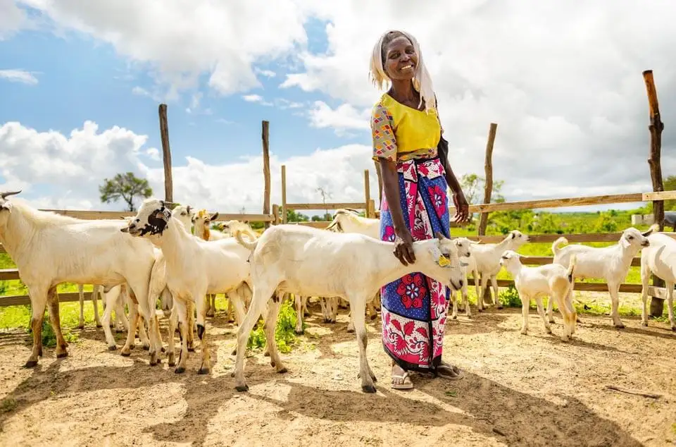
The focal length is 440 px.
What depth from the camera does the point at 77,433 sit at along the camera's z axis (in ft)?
11.6

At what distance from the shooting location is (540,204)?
9.08m

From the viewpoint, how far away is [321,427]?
3.34 meters

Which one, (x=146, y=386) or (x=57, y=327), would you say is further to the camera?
(x=57, y=327)

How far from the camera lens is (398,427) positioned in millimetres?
3305

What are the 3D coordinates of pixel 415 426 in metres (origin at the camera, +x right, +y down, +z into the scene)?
(0.59, 1.55, 3.33)

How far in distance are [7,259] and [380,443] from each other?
18.6m

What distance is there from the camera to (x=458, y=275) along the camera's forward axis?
13.1 feet

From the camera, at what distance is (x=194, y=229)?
7.87m

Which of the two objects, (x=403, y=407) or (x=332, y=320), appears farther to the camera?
(x=332, y=320)

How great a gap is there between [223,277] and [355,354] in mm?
1979

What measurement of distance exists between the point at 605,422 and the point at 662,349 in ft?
11.1

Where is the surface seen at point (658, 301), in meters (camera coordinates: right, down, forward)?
(6.21, 1.51, 8.43)

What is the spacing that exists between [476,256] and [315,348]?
4889 mm

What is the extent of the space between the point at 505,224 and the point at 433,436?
96.1 ft

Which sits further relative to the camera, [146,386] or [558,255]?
[558,255]

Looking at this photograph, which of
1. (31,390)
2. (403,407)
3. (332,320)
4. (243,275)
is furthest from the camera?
(332,320)

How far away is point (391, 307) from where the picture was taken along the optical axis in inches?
171

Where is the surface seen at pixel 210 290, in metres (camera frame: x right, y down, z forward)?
(-1.65, 0.87, 5.62)

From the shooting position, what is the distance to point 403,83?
4281mm

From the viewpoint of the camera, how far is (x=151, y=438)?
132 inches

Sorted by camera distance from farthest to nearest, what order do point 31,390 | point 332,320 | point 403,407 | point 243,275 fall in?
1. point 332,320
2. point 243,275
3. point 31,390
4. point 403,407

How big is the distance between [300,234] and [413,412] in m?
1.94
